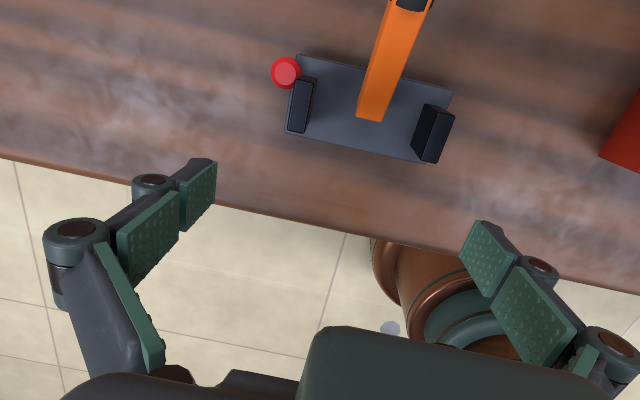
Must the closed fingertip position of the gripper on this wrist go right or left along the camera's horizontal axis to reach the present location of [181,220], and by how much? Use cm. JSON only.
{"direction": "left", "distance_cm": 7.4}

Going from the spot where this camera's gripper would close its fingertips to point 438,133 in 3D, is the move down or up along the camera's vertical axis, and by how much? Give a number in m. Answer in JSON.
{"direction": "up", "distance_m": 0.057}

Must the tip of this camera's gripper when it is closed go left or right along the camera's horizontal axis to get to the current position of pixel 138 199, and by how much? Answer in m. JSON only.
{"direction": "left", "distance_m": 0.080}

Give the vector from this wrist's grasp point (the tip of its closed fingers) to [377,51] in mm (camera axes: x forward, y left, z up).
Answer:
(37, -25, 103)

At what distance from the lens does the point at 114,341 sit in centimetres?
7.1

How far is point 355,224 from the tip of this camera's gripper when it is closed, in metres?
0.202

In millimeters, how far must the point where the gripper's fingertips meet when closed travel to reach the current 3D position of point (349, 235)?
1151

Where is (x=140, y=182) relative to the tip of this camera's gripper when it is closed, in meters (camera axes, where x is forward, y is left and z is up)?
(-0.046, 0.083, 0.012)

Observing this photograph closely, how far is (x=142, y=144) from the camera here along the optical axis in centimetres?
34.4

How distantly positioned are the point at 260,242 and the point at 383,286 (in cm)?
53.6

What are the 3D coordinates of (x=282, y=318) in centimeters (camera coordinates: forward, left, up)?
(153.0, 18.0, -57.0)

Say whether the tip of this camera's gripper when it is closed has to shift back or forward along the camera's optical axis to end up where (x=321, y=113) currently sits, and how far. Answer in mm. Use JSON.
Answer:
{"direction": "forward", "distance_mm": 117}

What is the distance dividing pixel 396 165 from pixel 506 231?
0.153 meters

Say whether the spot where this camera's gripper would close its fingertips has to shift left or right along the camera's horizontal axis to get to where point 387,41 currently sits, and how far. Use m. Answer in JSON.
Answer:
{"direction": "right", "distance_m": 0.030}

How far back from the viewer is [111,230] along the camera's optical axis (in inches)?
4.06

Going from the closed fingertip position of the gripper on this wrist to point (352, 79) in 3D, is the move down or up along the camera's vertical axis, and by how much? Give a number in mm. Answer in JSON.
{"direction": "up", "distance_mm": 110}

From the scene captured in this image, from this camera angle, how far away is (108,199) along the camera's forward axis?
4.275 ft

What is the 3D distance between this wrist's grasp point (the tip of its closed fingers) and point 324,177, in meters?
0.178

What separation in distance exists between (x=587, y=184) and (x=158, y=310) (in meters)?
1.718

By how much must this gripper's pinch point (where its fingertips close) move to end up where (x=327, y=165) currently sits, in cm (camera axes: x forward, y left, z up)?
(17.0, 0.4, 4.3)
